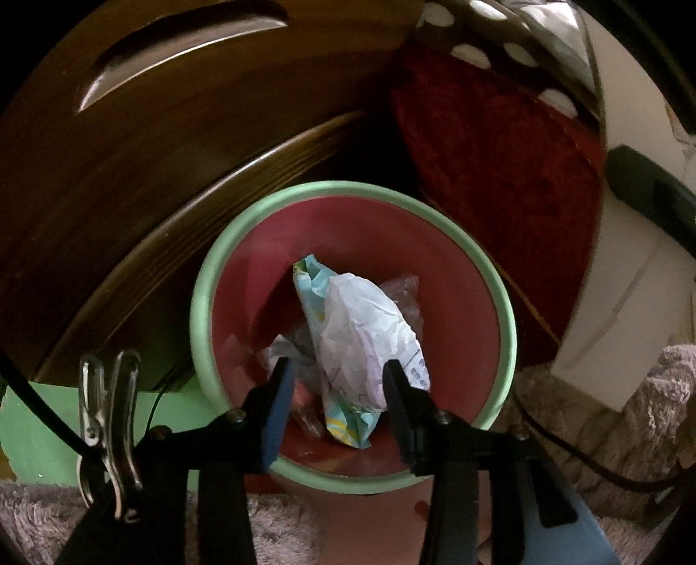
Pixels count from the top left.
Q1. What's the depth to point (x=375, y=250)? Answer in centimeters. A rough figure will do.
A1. ~25 cm

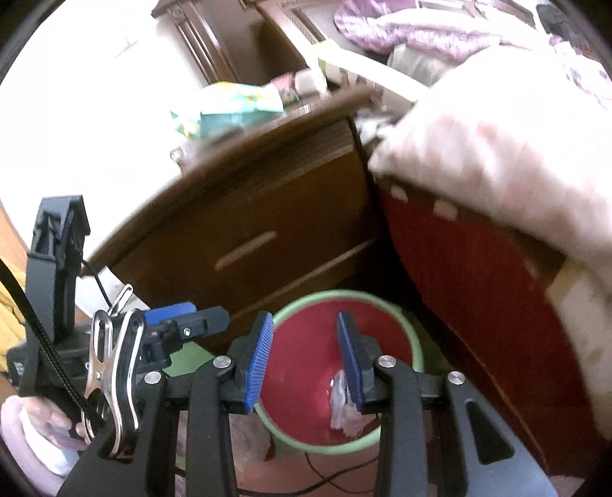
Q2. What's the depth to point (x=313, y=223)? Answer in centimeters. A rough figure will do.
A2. ~32 cm

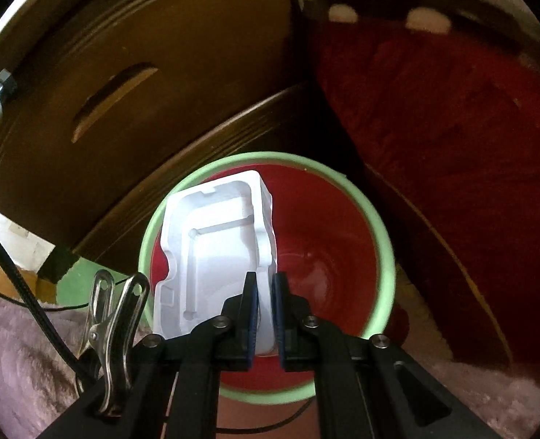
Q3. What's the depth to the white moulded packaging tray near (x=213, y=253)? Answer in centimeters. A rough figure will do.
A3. ~14 cm

